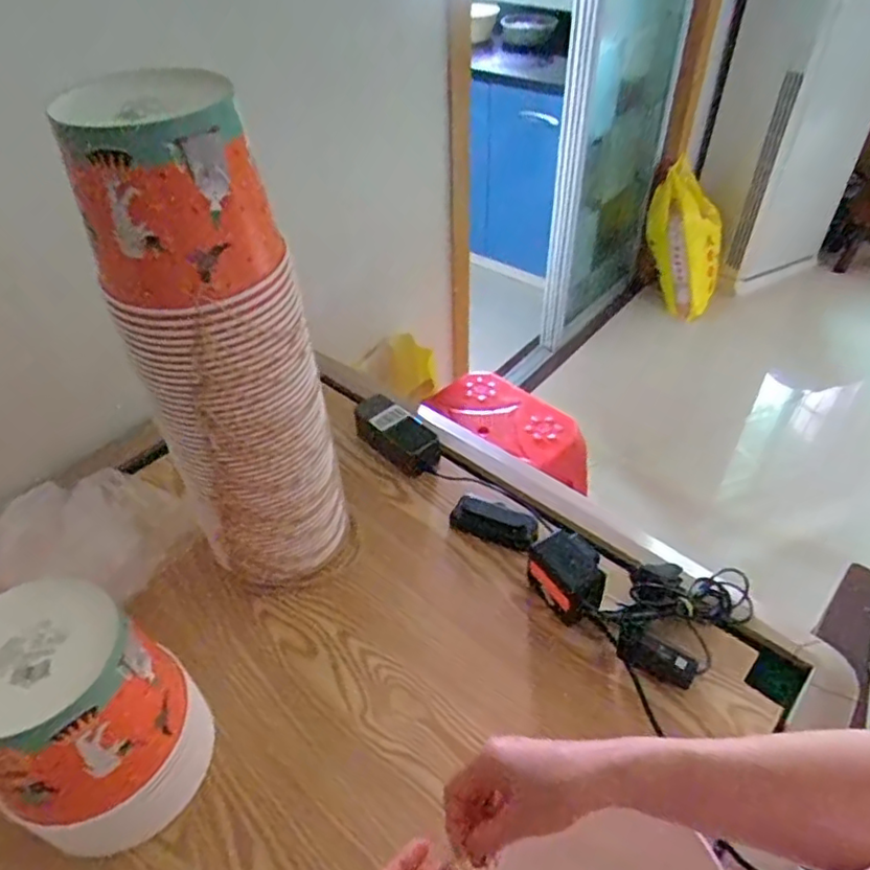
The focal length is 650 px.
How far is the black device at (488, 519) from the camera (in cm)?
81.0
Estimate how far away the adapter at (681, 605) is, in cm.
71.2
